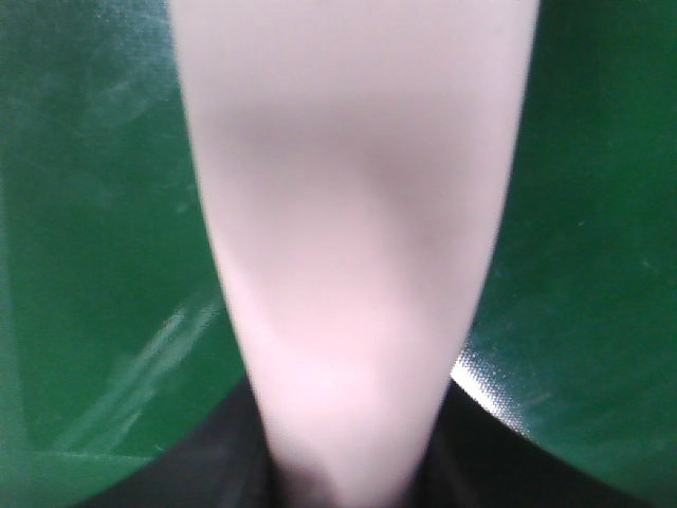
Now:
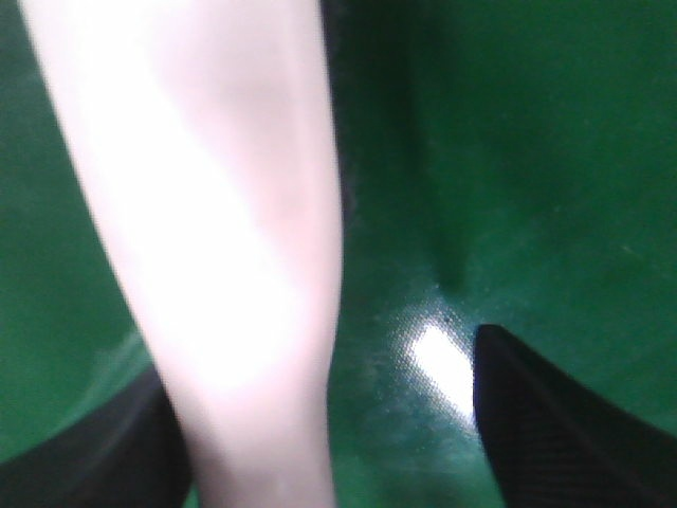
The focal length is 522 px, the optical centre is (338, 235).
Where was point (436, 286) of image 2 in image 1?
hidden
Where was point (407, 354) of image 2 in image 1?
hidden
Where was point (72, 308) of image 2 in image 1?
[133, 297]
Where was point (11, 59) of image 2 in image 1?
[102, 73]
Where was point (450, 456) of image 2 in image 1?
hidden
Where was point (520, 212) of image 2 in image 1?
[547, 224]
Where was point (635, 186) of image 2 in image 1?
[653, 205]
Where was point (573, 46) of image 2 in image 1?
[599, 76]
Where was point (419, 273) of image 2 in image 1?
hidden
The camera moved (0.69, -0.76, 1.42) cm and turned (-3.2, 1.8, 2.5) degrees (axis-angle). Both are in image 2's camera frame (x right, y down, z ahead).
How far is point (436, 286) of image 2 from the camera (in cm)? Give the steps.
Same point in image 1: hidden, so can't triangulate
Depth: about 14.3 cm
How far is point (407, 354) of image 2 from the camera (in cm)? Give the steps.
Same point in image 1: hidden, so can't triangulate
Depth: about 15.2 cm
